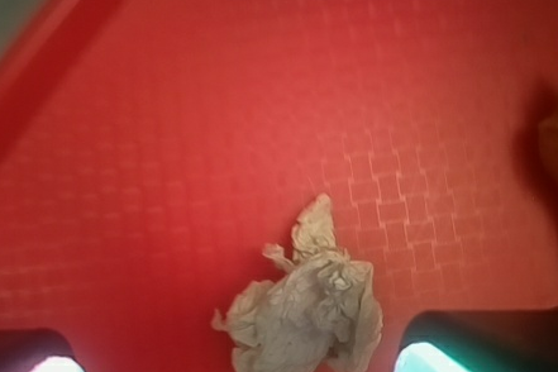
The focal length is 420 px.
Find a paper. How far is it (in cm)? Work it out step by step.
Pixel: (301, 320)
Edge pixels: (223, 330), (372, 273)
Apparent size = √((372 - 223)² + (330 - 273)²) = 160 px
Real size ≈ 4.1 cm
Distance from the camera = focal length × real size / apparent size = 420 × 4.1 / 160 = 10.8 cm
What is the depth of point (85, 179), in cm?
15.8
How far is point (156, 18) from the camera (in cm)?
16.1
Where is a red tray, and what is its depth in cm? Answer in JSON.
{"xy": [251, 53], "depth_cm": 15.6}
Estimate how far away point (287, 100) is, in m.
0.15
